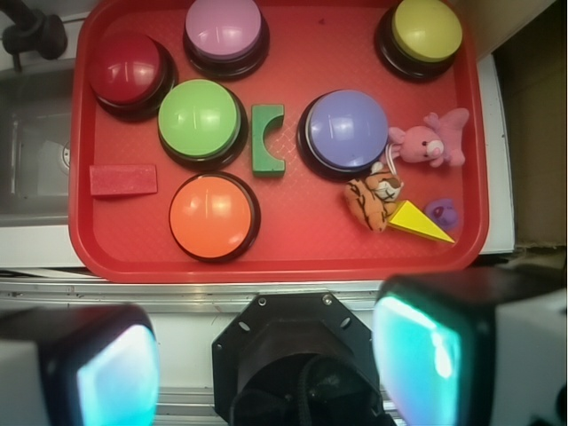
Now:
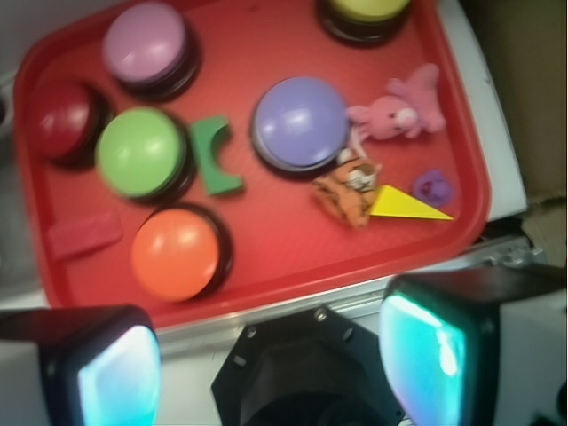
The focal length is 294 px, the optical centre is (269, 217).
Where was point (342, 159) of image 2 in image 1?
[374, 169]
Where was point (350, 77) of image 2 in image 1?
[392, 103]
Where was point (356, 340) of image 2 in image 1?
[351, 329]
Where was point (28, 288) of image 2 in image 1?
[48, 221]
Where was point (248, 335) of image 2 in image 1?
[259, 304]
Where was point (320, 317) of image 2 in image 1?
[327, 301]
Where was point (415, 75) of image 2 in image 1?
[449, 115]
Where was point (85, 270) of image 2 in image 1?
[113, 215]
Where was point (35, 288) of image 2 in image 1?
[55, 222]
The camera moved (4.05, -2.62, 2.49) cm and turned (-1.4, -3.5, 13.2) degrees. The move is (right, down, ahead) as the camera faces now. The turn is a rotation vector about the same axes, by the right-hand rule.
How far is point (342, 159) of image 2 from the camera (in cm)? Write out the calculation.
Match in image 1: (374, 169)
Lens distortion: small
With the camera's turn undone = (374, 169) rotated by (1.4, 3.5, -13.2) degrees = (380, 135)
Shift in x = 380 - 342 = 38 px
Pixels from centre = 380 - 269 = 111 px
Depth = (focal length * move right - pixels from centre * move ahead) / shift = (294 * 4.05 - 111 * 2.49) / 38 = (1190.7 - 276.39) / 38 = 914.31 / 38 = 24.1 cm
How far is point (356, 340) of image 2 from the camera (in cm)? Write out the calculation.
Match in image 1: (351, 329)
Lens distortion: small
With the camera's turn undone = (351, 329) rotated by (1.4, 3.5, -13.2) degrees = (393, 299)
Shift in y = 299 - 340 = -41 px
Pixels from centre = 299 - 217 = 82 px
Depth = (focal length * move down - pixels from centre * move ahead) / shift = (294 * (-2.62) - 82 * 2.49) / (-41) = (-770.28 - 204.18) / (-41) = -974.46 / (-41) = 23.8 cm
